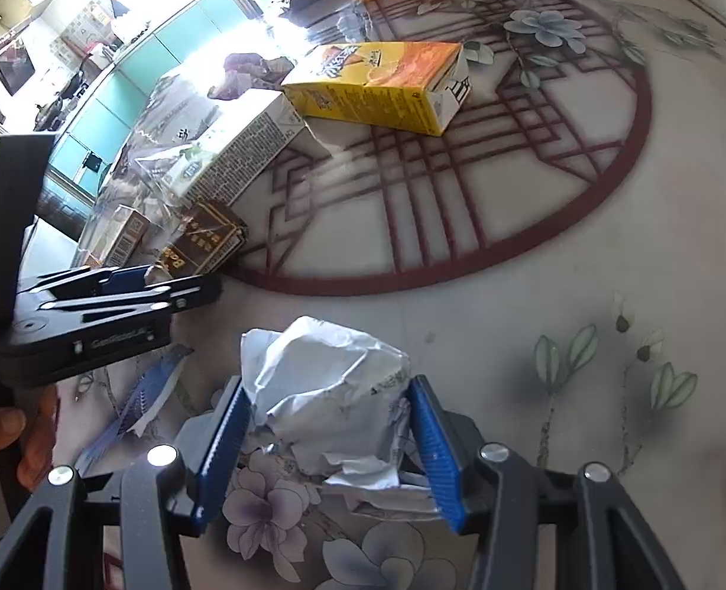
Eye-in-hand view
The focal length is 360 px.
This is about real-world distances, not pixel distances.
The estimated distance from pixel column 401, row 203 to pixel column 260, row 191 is 11.1 cm.
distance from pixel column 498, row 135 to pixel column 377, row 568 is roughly 22.8 cm
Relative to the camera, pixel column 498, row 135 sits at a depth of 18.8 cm.
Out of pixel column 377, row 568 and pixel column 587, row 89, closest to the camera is pixel column 377, row 568.
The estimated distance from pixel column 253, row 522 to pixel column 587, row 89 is 31.7 cm.
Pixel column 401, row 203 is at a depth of 19.4 cm.
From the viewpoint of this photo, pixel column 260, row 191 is 24.8 cm away.
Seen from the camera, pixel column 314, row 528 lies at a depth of 13.7 cm.
